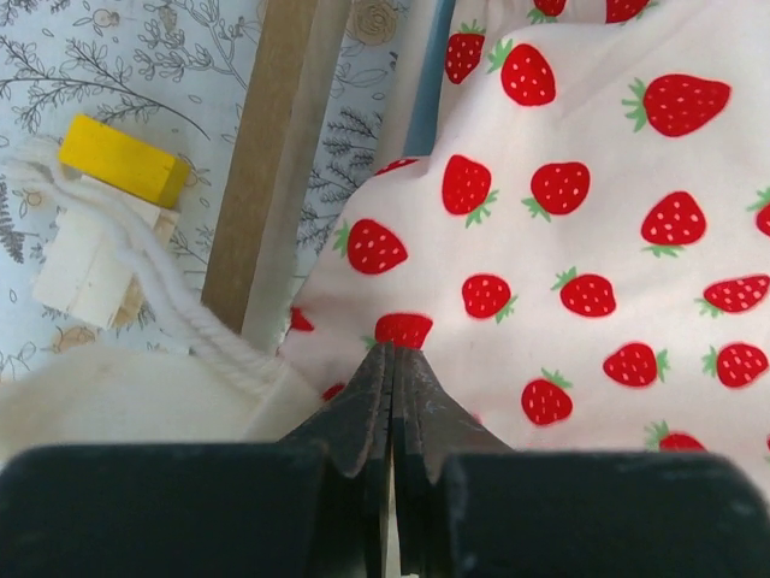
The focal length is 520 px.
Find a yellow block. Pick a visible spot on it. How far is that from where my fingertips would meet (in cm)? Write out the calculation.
Where the fingertips would meet: pixel (400, 359), depth ≈ 14.9 cm
Yellow block: pixel (102, 151), depth ≈ 24.3 cm
Ahead = object depth - fingertip depth = 24.3 - 14.9 = 9.4 cm
Right of the fingertips ≈ -14.3 cm
Down from the fingertips ≈ -8.7 cm
Straight-line distance = √(ahead² + right² + down²) = √(9.4² + (-14.3)² + (-8.7)²) = 19.2 cm
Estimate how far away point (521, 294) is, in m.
0.164
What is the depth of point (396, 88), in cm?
18.5
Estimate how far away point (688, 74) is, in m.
0.150
